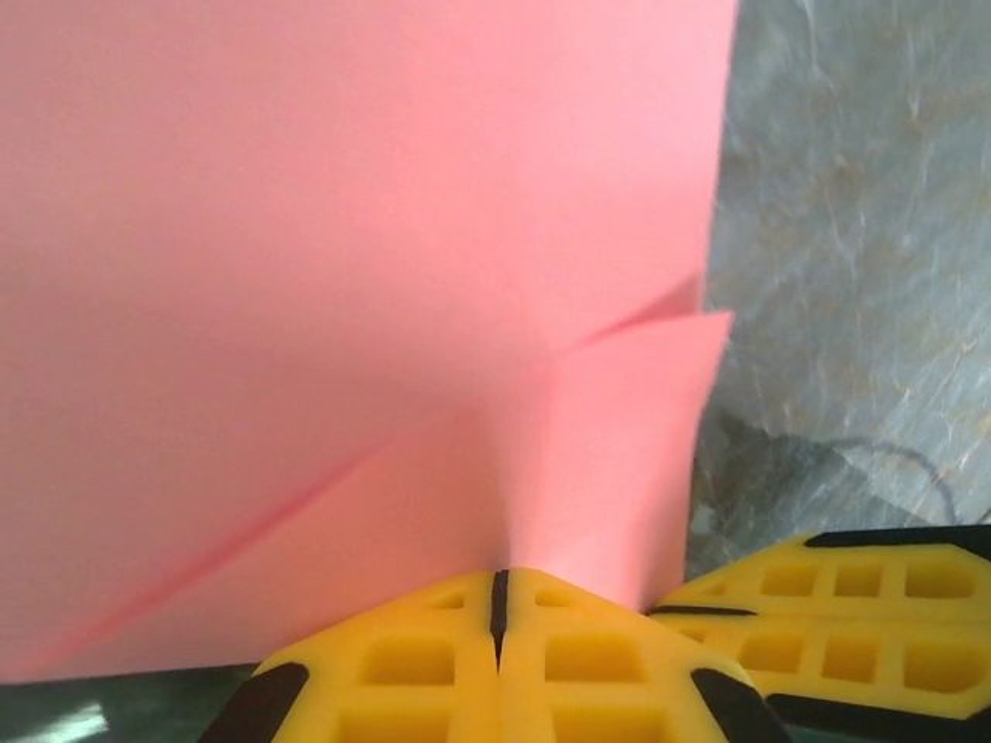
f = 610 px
distance from fingertips to the paper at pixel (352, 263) = 6 cm
